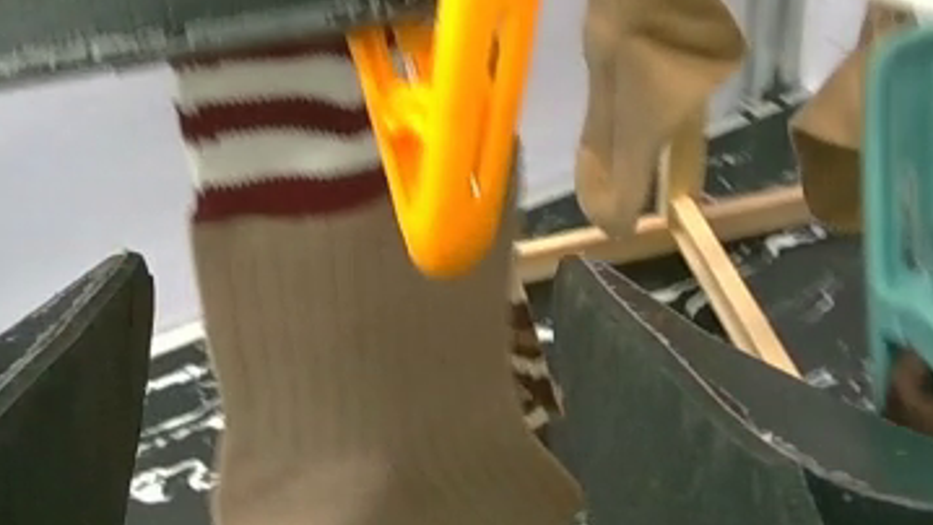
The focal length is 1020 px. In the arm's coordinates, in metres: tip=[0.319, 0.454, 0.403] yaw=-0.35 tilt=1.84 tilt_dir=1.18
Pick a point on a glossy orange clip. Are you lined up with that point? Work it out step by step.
Glossy orange clip: at (445, 74)
Going straight down, the gripper lands at: (344, 278)
Error right in the image ≈ 0.018 m
Error up in the image ≈ 0.000 m
Image right, in the arm's axes = (cos(yaw), sin(yaw)) = (cos(-0.35), sin(-0.35)) = (0.939, -0.343)
Image up, in the arm's axes = (-sin(yaw), cos(yaw)) = (0.343, 0.939)
Move = error right × image right + error up × image up = 0.018 × (0.939, -0.343) + 0.000 × (0.343, 0.939) = (0.017, -0.006) m
Goal = tip + move = (0.319, 0.454) + (0.017, -0.006) = (0.336, 0.448) m
Distance to move = √(0.017² + (-0.006)²) = 0.018 m
Lined up (within 0.02 m)? 0.018 < 0.02, so yes
